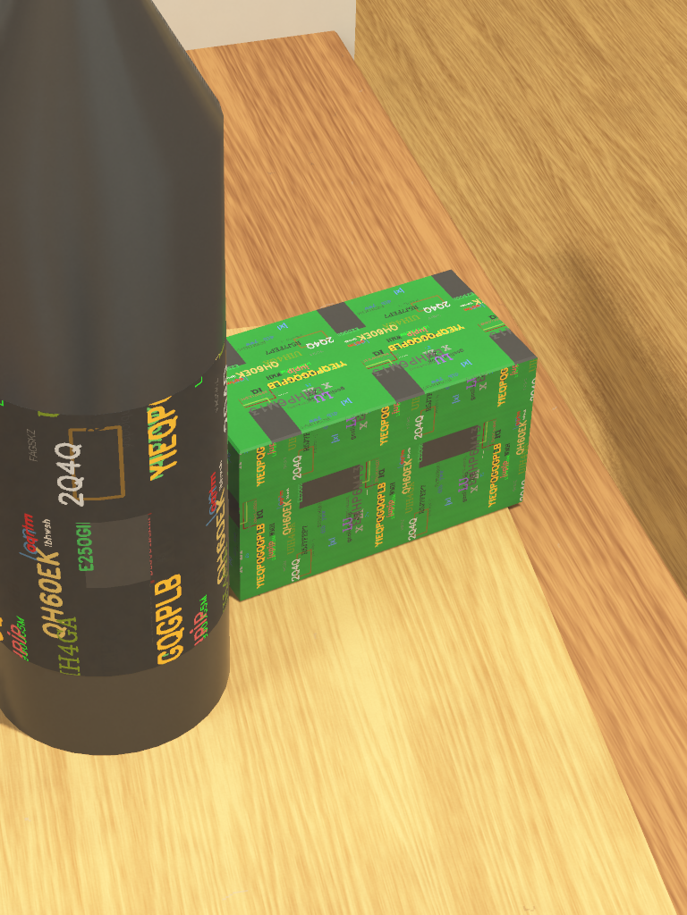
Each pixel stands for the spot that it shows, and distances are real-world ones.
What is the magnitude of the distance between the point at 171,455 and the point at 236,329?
274 millimetres

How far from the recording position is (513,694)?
0.797 meters

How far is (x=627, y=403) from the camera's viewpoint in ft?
6.838

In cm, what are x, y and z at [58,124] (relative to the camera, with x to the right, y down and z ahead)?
(-8.0, -9.4, 61.5)

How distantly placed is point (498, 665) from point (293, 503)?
97mm

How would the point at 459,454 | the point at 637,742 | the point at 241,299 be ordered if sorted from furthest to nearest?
the point at 241,299 → the point at 459,454 → the point at 637,742

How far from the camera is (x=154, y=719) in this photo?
764mm

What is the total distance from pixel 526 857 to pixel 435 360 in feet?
0.638

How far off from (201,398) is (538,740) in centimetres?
18.8

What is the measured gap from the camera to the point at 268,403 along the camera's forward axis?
0.804 meters

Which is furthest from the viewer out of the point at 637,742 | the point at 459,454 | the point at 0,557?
the point at 459,454

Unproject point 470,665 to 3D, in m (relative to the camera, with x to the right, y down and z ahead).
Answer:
(0.047, 0.077, 0.808)

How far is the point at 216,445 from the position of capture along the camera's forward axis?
2.342 ft

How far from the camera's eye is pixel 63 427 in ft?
2.208

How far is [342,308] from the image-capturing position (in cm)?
84.9

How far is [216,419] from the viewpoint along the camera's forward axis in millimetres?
707

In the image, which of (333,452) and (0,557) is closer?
(0,557)

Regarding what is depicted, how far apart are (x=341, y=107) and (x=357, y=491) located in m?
0.342

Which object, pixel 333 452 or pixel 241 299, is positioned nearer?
pixel 333 452

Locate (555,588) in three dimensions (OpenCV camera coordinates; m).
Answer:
(0.082, 0.051, 0.844)

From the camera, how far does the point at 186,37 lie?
114.4 cm

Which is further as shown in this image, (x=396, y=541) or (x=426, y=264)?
(x=426, y=264)

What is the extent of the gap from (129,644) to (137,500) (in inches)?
2.50
